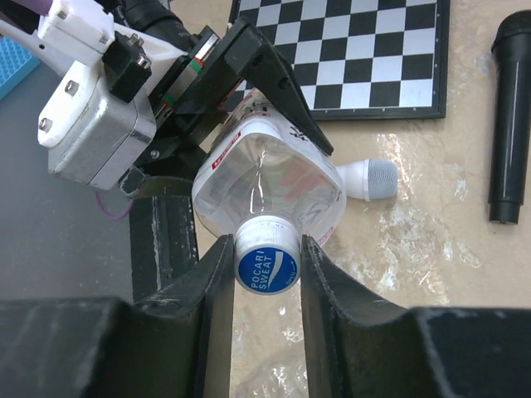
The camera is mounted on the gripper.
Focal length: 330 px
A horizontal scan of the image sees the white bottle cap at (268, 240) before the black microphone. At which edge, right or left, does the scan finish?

right

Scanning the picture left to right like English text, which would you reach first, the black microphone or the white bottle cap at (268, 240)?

the white bottle cap

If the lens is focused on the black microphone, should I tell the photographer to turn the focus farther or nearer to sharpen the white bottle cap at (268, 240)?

nearer

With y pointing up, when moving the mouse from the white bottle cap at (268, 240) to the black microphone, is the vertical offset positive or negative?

positive

